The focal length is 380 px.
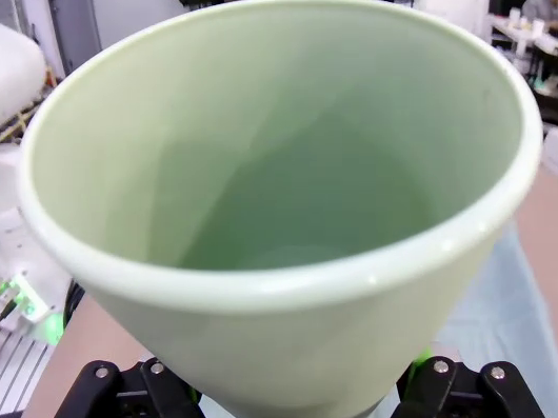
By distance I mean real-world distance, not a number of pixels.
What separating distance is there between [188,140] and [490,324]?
302mm

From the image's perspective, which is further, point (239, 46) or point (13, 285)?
point (13, 285)

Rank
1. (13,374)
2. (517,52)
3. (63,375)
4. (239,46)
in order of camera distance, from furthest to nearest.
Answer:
(517,52) → (13,374) → (63,375) → (239,46)

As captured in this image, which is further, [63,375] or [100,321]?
[100,321]

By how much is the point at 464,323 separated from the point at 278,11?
11.79 inches

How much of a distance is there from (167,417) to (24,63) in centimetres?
50.6

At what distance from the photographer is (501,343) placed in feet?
0.890

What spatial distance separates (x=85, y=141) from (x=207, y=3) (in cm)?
354.6

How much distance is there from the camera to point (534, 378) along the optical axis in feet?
0.764

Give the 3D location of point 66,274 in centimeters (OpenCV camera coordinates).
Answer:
(-31.9, 9.8, 50.8)

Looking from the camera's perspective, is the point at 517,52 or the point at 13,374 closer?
the point at 13,374

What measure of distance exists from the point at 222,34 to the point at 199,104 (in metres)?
0.022

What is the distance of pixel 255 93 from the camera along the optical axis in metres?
0.112

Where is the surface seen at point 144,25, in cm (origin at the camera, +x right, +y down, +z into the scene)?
(-132.8, -178.1, 328.2)

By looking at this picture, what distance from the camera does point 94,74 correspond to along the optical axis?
81 millimetres

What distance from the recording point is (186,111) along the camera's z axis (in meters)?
0.107

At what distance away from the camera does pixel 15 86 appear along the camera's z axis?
39.1 cm

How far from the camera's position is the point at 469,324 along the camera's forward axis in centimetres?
29.4

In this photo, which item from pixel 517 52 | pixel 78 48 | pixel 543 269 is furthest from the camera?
pixel 78 48

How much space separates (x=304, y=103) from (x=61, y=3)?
14.708 ft

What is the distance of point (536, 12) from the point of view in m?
2.211

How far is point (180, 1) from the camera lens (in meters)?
3.019

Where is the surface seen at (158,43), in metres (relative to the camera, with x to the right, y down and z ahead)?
(-0.033, -0.044, 0.093)
